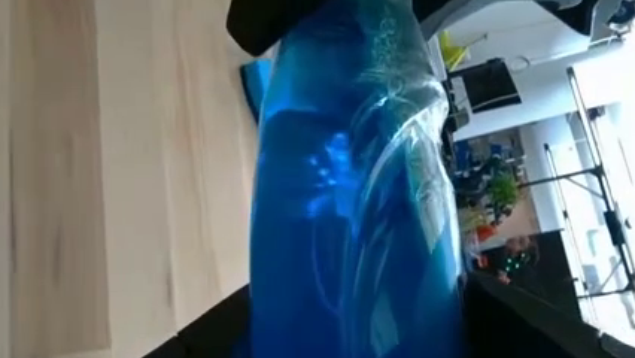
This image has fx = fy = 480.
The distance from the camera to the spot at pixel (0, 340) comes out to 16cm.
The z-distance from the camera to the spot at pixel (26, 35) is 21cm.
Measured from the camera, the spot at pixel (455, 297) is 8cm away.
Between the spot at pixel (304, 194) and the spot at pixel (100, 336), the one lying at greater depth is the spot at pixel (100, 336).
